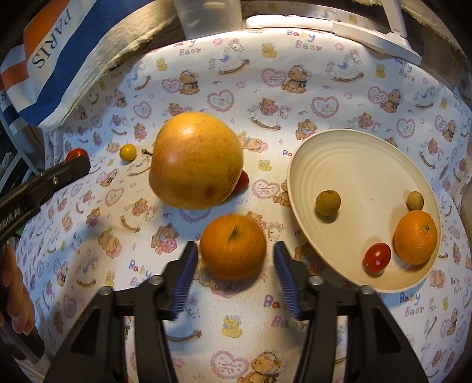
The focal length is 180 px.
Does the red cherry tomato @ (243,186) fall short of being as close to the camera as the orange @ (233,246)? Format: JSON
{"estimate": "yes"}
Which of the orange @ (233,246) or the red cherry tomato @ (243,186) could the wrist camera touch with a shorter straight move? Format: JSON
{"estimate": "the orange"}
